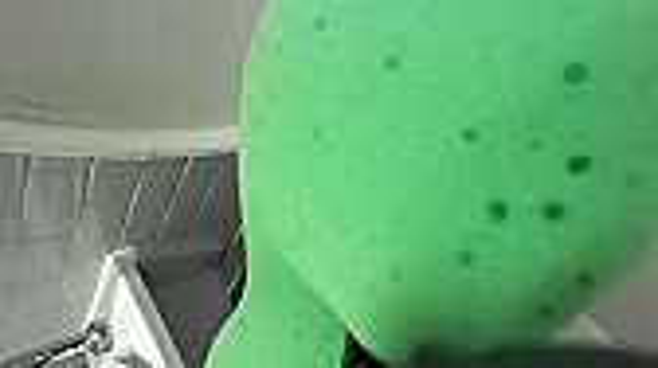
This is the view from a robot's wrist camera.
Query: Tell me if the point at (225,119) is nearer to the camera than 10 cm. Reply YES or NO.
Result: NO.
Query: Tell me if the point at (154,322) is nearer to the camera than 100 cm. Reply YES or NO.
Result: YES.
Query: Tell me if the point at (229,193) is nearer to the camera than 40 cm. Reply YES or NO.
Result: NO.
